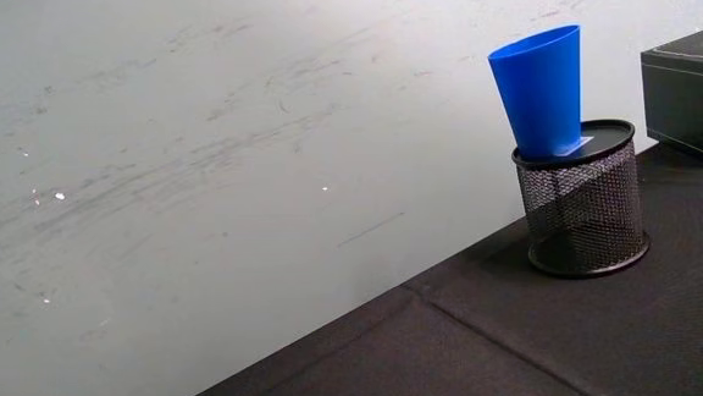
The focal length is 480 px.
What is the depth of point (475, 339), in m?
0.361
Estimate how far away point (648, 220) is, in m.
0.408
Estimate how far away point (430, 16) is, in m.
0.668
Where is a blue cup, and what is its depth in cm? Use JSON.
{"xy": [536, 70], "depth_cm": 33.4}
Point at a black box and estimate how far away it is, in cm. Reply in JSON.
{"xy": [671, 66], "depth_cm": 46.2}
